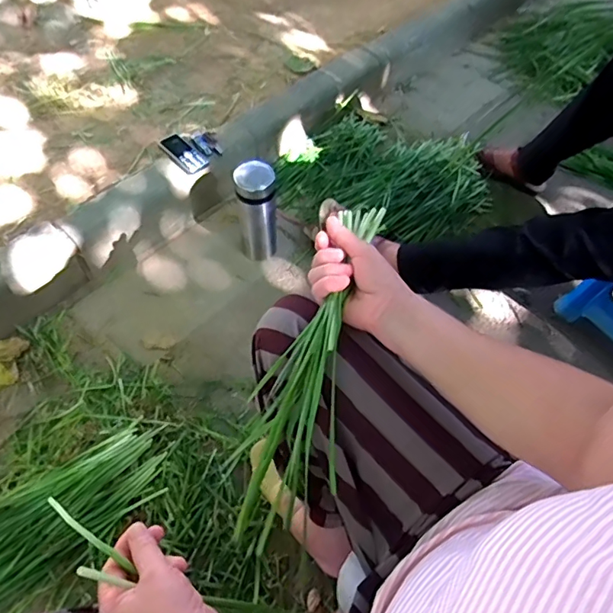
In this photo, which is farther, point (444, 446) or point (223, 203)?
point (223, 203)

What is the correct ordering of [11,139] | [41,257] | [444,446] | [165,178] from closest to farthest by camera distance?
[444,446] → [41,257] → [165,178] → [11,139]

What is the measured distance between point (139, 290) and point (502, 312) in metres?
0.834

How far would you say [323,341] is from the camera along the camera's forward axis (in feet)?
1.575

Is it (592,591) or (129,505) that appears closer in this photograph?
(592,591)

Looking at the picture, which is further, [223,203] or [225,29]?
[225,29]

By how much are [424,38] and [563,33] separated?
57.4cm

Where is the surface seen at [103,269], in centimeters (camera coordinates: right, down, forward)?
(-45.4, -8.3, 109.6)

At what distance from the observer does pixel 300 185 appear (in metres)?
1.308

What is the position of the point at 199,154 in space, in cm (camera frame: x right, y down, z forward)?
(-25.1, -35.6, 114.7)

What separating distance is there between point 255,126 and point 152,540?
3.486 feet

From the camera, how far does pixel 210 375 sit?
1.004m

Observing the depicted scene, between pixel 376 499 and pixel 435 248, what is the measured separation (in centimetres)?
56.4

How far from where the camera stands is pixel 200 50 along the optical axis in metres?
1.557

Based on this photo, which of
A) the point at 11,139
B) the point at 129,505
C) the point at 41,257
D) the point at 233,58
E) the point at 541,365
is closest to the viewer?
the point at 541,365

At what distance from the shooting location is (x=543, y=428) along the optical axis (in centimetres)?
39.6

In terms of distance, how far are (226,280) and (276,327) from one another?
0.611 meters

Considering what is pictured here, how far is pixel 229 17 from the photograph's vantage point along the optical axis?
173.1 cm

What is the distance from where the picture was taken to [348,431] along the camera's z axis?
506mm

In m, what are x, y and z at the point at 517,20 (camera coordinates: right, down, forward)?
(0.823, -1.117, 1.914)

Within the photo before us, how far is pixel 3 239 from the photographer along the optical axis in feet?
3.416

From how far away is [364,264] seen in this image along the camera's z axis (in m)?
0.514

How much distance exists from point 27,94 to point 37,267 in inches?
25.68
